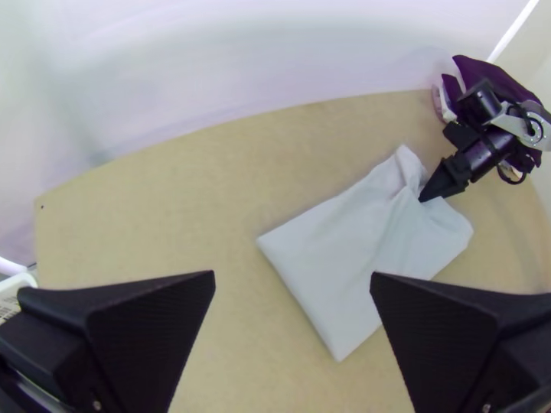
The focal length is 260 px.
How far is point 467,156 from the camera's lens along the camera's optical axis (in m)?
0.332

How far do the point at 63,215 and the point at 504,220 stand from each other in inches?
36.08

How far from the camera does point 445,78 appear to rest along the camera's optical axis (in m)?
0.544

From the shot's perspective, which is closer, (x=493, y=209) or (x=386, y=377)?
(x=386, y=377)

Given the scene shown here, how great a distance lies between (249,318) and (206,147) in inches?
11.09

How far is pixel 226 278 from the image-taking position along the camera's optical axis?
351 mm

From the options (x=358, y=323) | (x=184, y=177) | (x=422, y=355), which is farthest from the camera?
(x=184, y=177)

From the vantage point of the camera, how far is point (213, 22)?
1.153ft

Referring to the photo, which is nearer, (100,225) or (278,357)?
(278,357)

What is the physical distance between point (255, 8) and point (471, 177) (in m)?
0.453

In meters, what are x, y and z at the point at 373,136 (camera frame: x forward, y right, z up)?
(0.485, 0.193, 0.140)

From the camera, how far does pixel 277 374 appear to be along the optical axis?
0.303 m

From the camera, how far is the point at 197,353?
0.998 ft

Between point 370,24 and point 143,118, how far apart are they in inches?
20.42

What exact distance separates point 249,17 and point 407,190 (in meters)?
0.405

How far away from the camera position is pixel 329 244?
383 mm

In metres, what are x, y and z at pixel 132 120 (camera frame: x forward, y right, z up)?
(0.449, -0.286, 0.170)

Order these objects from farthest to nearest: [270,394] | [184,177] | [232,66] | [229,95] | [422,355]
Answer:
[229,95] > [232,66] > [184,177] > [270,394] > [422,355]

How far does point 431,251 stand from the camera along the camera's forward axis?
39.5cm

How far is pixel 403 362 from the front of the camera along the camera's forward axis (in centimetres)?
7.4

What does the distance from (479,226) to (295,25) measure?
0.548m

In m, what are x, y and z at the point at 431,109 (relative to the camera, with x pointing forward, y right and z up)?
(0.555, 0.394, 0.251)

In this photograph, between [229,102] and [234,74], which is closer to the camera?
[234,74]
